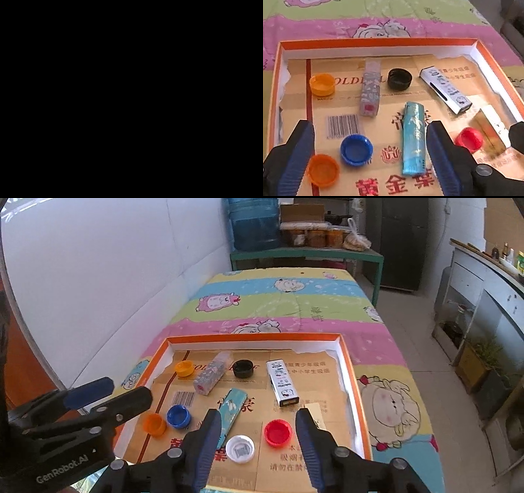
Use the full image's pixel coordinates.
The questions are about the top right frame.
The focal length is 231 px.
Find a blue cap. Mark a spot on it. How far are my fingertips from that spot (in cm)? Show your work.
Where the fingertips would meet: pixel (371, 124), depth: about 13.1 cm
Blue cap: pixel (356, 149), depth: about 20.9 cm
Ahead = object depth - fingertip depth = 20.9 - 13.1 = 7.8 cm
Right of the fingertips: about -1.5 cm
Down from the fingertips: about 4.6 cm
Straight-line distance = sqrt(ahead^2 + right^2 + down^2) = sqrt(7.8^2 + (-1.5)^2 + 4.6^2) = 9.2 cm
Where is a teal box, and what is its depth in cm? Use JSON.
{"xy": [413, 138], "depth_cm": 22.1}
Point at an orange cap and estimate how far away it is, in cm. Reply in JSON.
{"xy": [322, 170], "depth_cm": 19.1}
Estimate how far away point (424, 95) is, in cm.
27.9
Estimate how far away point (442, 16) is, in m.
0.456
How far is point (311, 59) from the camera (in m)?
0.303
